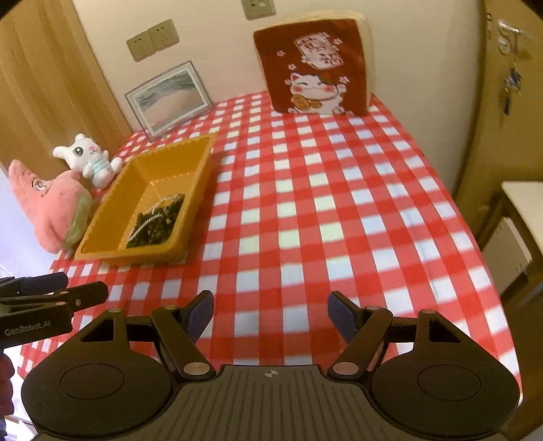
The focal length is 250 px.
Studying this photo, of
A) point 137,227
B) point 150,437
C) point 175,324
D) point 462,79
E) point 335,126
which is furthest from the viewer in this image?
point 462,79

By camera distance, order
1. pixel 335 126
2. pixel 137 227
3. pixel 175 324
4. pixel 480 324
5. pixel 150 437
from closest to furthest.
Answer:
1. pixel 150 437
2. pixel 175 324
3. pixel 480 324
4. pixel 137 227
5. pixel 335 126

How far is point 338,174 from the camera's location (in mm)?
388

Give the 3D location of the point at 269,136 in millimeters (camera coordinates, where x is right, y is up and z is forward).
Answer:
(-3, 207, 510)

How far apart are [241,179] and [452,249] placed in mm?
348

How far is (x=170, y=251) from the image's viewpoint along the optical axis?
28.7cm

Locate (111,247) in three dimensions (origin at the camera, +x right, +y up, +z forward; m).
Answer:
(-0.286, -0.022, 0.391)

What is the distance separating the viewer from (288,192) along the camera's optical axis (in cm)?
38.8

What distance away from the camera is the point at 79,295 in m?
0.148

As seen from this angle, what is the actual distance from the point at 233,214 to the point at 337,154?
0.206m

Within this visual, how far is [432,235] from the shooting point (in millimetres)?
273

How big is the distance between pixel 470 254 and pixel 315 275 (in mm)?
200

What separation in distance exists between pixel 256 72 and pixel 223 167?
1.391ft

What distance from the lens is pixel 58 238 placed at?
1.276ft

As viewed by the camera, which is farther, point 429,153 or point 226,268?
point 429,153

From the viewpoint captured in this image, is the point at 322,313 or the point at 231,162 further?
the point at 231,162

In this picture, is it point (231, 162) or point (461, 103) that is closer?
point (231, 162)

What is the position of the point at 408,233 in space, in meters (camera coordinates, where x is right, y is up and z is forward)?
(0.173, 0.001, 0.286)

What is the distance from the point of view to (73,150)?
0.467m

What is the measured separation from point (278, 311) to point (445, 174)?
1.071 m

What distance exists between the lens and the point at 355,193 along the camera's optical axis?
353 mm

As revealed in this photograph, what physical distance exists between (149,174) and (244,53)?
469mm

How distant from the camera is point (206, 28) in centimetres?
54.5
